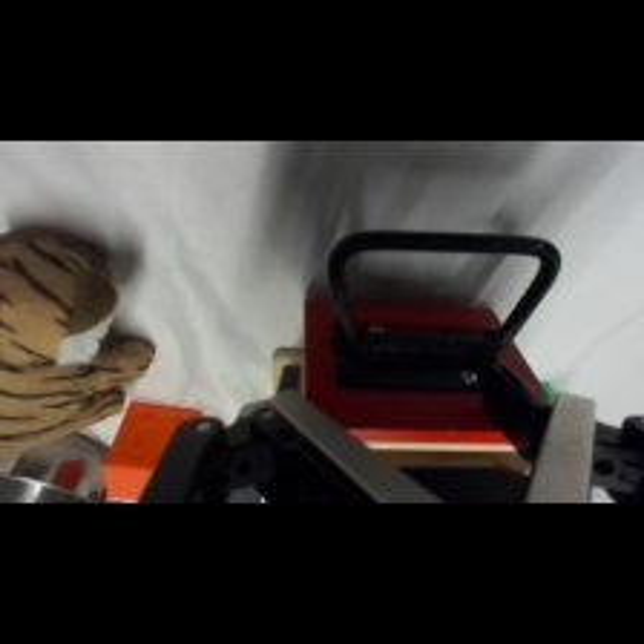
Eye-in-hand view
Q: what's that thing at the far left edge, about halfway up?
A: it looks like a tan stuffed animal with dark tiger-like stripes.
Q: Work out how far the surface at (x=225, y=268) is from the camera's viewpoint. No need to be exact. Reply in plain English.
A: 0.19 m, roughly.
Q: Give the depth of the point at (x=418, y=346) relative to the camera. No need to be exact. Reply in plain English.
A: About 0.16 m from the camera.
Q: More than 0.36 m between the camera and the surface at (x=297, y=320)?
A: no
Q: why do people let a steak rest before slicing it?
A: resting helps the meat hold on to more of its juices when you cut it.
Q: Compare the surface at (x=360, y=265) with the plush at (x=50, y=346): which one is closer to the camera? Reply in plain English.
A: The plush at (x=50, y=346) is nearer.
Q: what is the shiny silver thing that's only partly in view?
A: it looks like part of a metal bowl or pot, cut off by the edge of the picture.
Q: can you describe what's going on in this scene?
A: a gripper is reaching in from the bottom toward a dark red, box-like object with a black loop handle on top. off to the left there's a striped plush toy, an orange block and a shiny metal container, all on a wrinkled white cloth.
